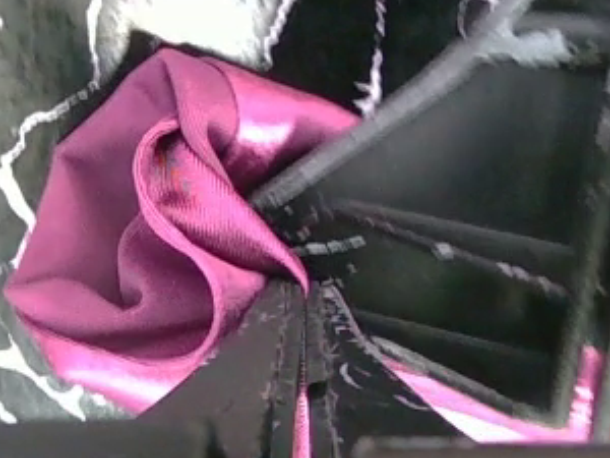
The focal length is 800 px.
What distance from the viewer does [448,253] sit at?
137 millimetres

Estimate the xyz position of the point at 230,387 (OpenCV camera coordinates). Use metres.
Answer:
(-0.009, 0.018, 0.093)

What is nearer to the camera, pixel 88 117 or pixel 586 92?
pixel 586 92

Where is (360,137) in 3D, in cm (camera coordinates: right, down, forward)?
(1.0, -1.6, 14.0)

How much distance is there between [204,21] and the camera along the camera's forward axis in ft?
0.538

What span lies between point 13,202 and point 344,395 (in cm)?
10.1

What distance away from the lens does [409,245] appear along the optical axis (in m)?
0.142

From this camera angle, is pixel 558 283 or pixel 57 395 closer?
pixel 558 283

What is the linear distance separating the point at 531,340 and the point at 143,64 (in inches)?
3.68

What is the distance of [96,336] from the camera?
0.152 metres

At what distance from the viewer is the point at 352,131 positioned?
0.141 metres

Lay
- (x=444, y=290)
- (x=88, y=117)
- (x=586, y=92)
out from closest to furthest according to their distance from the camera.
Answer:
(x=586, y=92), (x=444, y=290), (x=88, y=117)

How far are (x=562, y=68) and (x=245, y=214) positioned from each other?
2.35 inches

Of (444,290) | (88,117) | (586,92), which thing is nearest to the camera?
(586,92)

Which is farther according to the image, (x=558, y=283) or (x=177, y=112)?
(x=177, y=112)

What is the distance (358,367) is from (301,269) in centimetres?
4.6

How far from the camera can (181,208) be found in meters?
0.146

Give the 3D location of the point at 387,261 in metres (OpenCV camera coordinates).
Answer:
(0.015, 0.006, 0.146)

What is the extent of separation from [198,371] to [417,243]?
0.056 m

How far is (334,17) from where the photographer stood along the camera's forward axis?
0.567 ft

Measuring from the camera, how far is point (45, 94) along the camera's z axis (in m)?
0.159

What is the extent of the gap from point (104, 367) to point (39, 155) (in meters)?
0.046

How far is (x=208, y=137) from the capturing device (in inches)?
5.87
